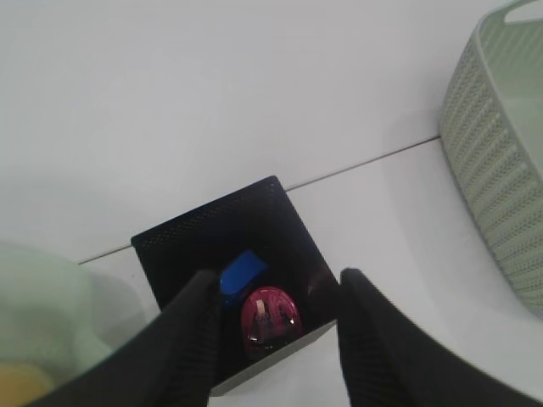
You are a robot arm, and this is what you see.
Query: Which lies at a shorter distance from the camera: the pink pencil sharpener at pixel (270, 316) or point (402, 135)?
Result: The pink pencil sharpener at pixel (270, 316)
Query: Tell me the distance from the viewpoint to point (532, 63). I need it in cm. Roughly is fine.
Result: 33 centimeters
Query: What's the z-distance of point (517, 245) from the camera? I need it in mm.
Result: 257 millimeters
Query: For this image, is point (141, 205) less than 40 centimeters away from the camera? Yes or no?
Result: Yes
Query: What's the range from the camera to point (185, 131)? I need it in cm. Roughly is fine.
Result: 32 centimeters
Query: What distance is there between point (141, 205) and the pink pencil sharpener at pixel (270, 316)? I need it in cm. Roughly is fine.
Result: 16 centimeters
